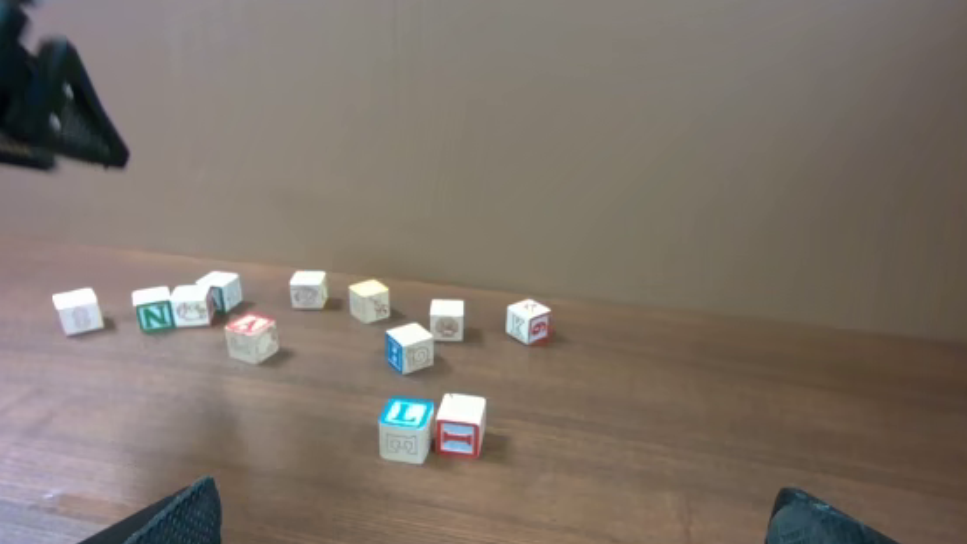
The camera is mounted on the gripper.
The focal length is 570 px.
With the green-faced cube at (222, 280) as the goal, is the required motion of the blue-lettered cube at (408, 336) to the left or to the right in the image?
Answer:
left
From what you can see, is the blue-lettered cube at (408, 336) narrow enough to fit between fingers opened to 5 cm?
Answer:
yes
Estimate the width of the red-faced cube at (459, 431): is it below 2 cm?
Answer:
no
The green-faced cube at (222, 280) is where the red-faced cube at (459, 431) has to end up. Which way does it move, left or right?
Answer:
left
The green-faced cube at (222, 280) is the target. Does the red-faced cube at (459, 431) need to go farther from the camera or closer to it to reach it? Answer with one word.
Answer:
farther
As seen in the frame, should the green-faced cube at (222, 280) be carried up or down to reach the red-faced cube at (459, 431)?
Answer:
down
